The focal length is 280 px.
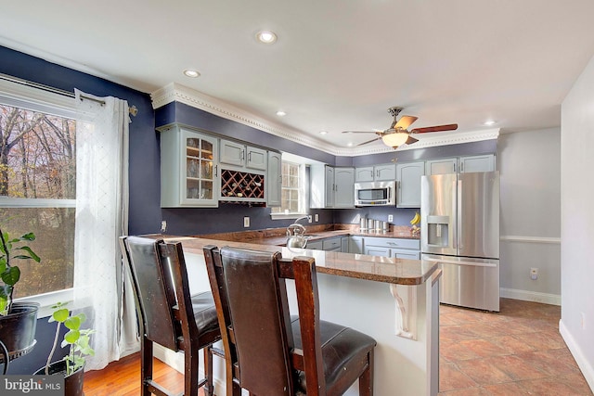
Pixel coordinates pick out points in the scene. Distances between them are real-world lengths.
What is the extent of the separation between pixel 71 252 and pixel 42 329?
59cm

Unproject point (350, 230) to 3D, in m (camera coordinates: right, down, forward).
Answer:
(1.02, 0.62, 5.41)

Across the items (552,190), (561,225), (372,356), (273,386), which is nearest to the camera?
(273,386)

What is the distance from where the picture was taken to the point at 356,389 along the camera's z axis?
150 cm

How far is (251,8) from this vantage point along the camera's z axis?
5.30 ft

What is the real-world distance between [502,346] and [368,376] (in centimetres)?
225

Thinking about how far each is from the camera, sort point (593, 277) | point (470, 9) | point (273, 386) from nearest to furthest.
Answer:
point (273, 386)
point (470, 9)
point (593, 277)

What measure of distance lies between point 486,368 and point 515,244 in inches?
103

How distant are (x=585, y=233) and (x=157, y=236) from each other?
3.61 m

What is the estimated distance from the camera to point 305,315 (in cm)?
91

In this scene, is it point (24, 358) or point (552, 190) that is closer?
point (24, 358)

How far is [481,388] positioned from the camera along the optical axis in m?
2.12

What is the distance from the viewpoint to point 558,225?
13.0 ft

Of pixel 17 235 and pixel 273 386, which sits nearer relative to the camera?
pixel 273 386

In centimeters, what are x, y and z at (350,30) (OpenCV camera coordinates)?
(34, -107, 180)

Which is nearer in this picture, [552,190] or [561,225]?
[561,225]

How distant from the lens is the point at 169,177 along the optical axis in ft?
9.20

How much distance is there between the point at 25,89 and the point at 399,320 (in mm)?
2929

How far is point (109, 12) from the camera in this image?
1653mm

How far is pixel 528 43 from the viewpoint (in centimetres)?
194

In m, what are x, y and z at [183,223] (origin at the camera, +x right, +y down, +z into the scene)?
(-1.21, 0.27, 3.03)

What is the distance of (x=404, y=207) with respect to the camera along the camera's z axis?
15.6ft

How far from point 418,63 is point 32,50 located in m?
2.89
